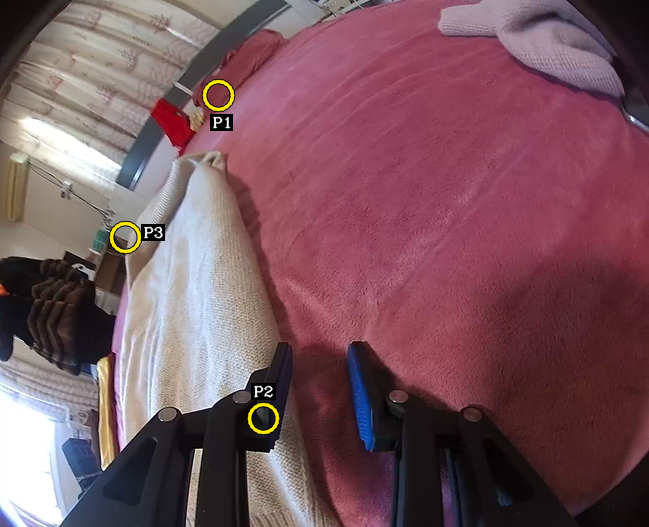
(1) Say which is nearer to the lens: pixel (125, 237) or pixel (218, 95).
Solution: pixel (218, 95)
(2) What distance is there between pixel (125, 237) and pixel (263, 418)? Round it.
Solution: approx. 2.6 m
